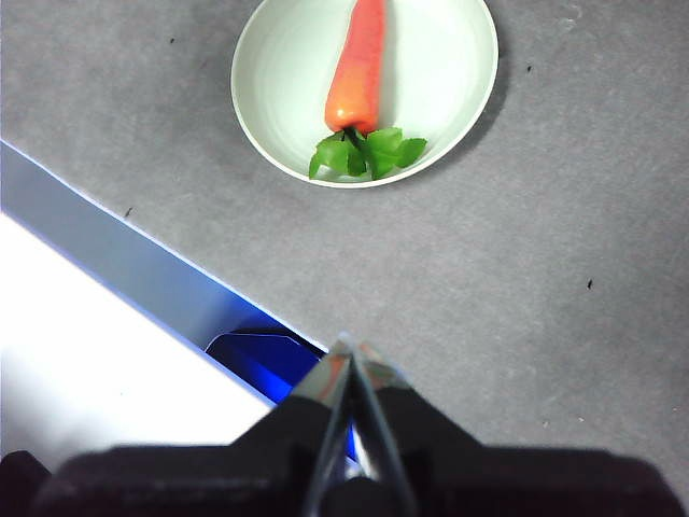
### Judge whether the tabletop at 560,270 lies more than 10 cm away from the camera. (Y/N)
Y.

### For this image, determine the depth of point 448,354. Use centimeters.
Point 448,354 sits about 32.1 cm away.

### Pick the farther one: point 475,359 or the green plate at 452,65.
The green plate at 452,65 is the more distant one.

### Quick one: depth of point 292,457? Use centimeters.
Roughly 5.9 cm.

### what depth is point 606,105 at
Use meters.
Somewhere near 0.343 m.

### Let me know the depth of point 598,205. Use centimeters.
It's roughly 32.7 cm from the lens.

